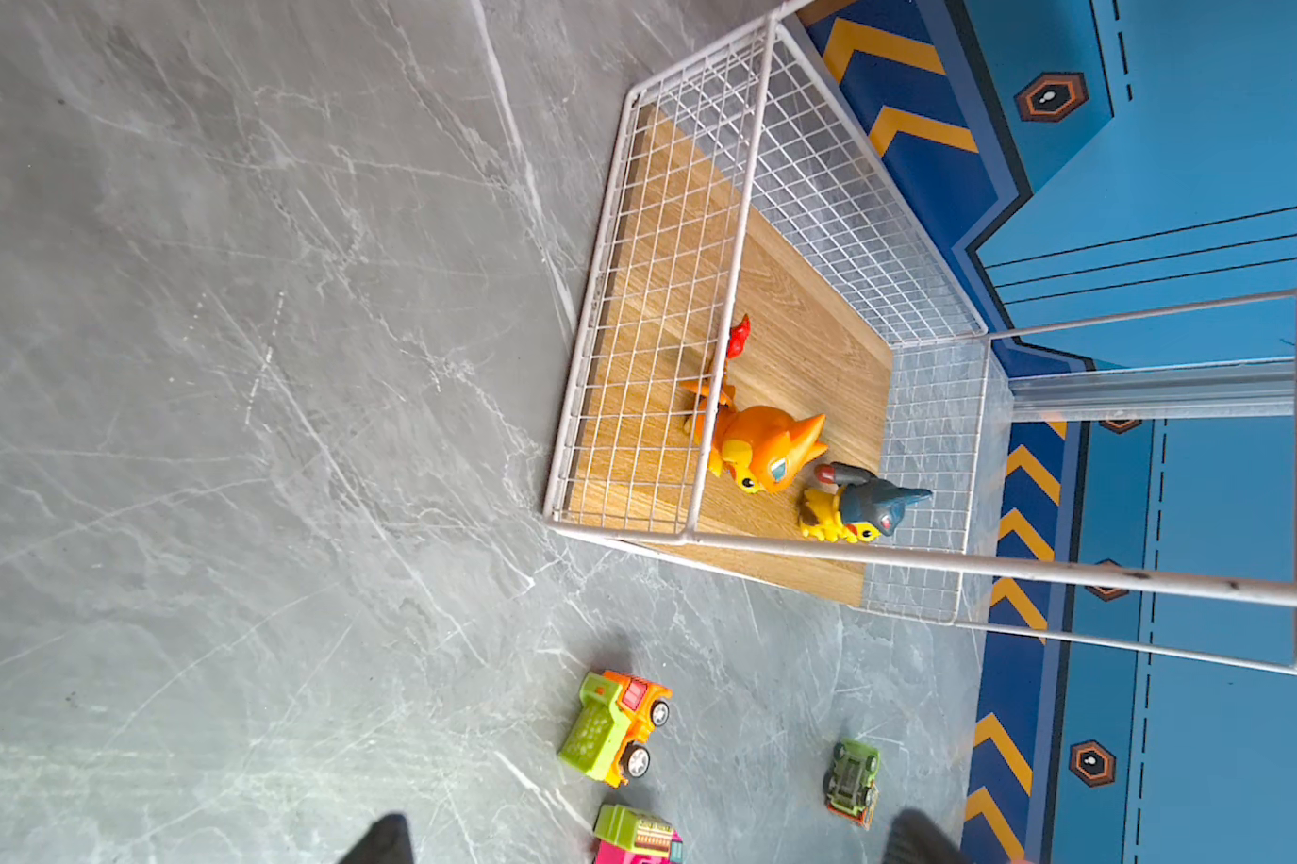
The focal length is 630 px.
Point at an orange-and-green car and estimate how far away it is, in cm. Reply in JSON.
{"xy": [605, 751], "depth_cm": 27.3}
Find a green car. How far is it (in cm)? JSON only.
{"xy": [850, 783], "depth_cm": 46.5}
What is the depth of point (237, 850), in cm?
19.7
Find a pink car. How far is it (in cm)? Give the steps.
Location: (636, 841)
Endpoints: (597, 852), (681, 856)
Apparent size = sqrt((681 - 597)**2 + (856 - 852)**2) = 84 px
Real size ~ 4.2 cm
Depth = focal length * real size / apparent size = 630 * 4.2 / 84 = 31.5 cm
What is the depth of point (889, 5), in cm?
42.5
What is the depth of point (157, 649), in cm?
18.1
